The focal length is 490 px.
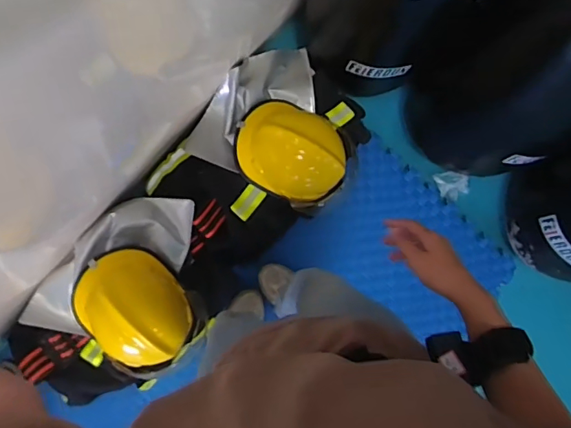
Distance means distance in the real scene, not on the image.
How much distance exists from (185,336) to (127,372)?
0.18m

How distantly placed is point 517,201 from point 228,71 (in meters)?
0.90

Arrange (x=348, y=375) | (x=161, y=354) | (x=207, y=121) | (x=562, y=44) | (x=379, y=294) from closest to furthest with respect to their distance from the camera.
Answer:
(x=348, y=375), (x=562, y=44), (x=161, y=354), (x=207, y=121), (x=379, y=294)

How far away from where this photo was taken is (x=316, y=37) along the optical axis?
4.244ft

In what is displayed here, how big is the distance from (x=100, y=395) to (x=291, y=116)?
2.921 feet

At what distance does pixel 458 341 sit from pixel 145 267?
2.828ft

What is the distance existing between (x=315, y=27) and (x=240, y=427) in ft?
3.69

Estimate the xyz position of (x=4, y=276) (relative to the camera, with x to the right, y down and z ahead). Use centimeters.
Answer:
(-66.6, 14.8, 114.1)

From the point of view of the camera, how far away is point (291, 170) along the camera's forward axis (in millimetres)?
1246

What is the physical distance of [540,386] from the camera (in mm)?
461

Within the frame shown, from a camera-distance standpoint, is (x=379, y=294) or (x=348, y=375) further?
(x=379, y=294)

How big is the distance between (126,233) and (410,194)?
82.3cm

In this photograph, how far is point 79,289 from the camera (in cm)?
117.5

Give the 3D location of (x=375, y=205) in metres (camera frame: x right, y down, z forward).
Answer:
(0.268, -0.026, 1.453)

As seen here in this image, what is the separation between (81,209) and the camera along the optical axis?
3.912ft

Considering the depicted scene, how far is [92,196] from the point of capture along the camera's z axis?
1.19 m

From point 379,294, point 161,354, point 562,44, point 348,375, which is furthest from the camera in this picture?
point 379,294

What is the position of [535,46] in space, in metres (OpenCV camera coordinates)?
(0.533, -0.359, 1.045)

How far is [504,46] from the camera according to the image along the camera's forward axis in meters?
1.14

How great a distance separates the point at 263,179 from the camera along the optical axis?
50.10 inches

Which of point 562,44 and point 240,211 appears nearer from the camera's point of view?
point 562,44

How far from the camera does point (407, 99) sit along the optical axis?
5.063 feet
